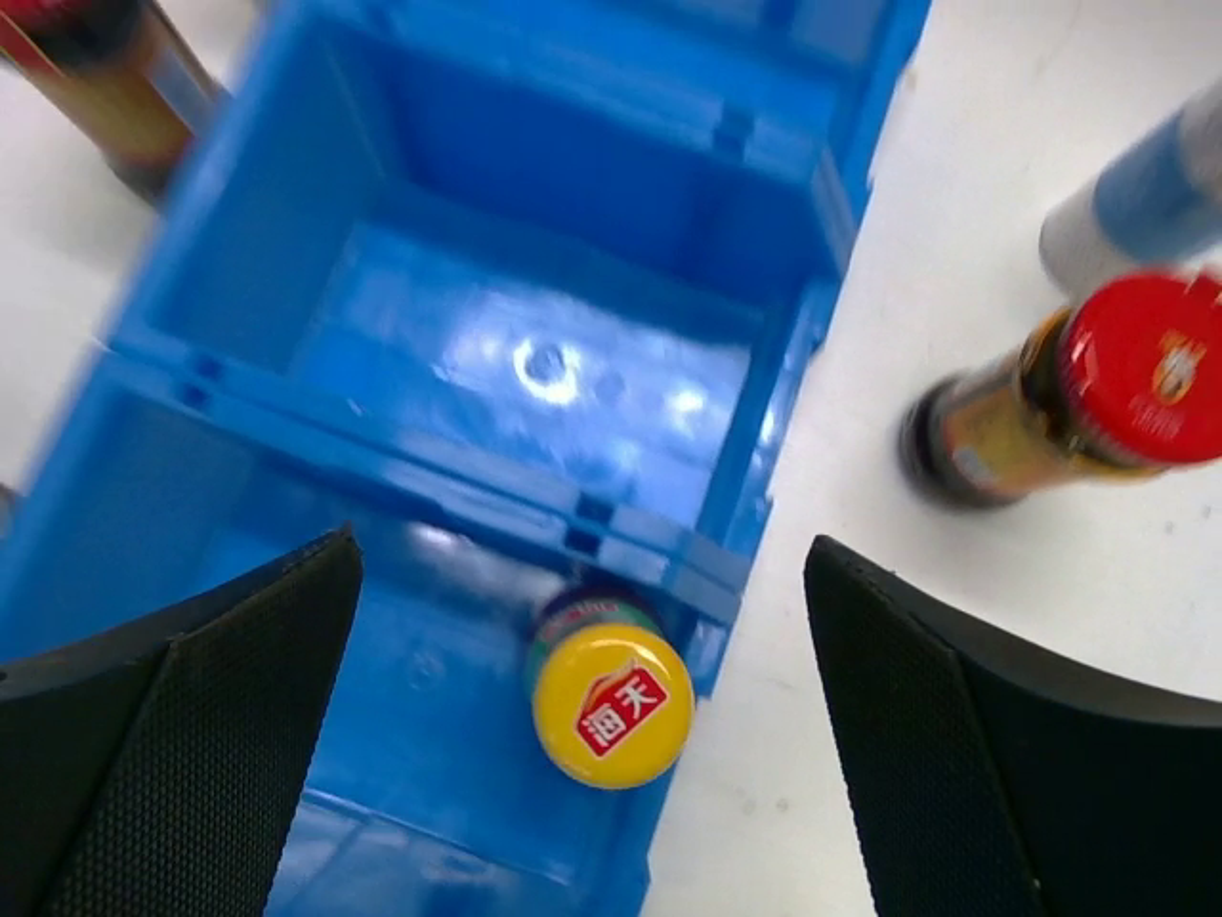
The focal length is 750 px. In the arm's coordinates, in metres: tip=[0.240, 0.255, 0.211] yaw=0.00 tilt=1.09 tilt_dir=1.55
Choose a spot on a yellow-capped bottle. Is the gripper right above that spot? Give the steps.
Yellow-capped bottle: pixel (613, 698)
Going straight down, the gripper lands at: (581, 582)
Error right in the image ≈ 0.007 m
Error up in the image ≈ -0.029 m
Image right, in the arm's axes = (cos(yaw), sin(yaw)) = (cos(0.00), sin(0.00)) = (1.000, 0.000)
Image up, in the arm's axes = (-sin(yaw), cos(yaw)) = (0.000, 1.000)
Move = error right · image right + error up · image up = 0.007 · (1.000, 0.000) + (-0.029) · (0.000, 1.000) = (0.007, -0.029) m
Target = tip + move = (0.240, 0.255) + (0.007, -0.029) = (0.247, 0.226) m
Distance to move = √(0.007² + (-0.029)²) = 0.030 m
Lined up (within 0.02 m)? 0.030 ≥ 0.02, so no
